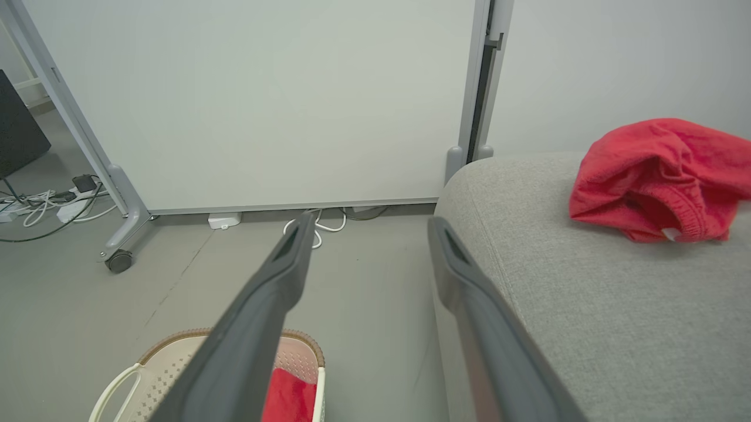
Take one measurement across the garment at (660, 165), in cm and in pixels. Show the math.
True span ~ 11.4 cm
Edges: (660, 119), (660, 241)
Span in pixels = 241 - 119 = 122 px
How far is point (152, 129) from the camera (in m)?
0.725
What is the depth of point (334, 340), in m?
0.598
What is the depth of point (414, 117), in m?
0.708
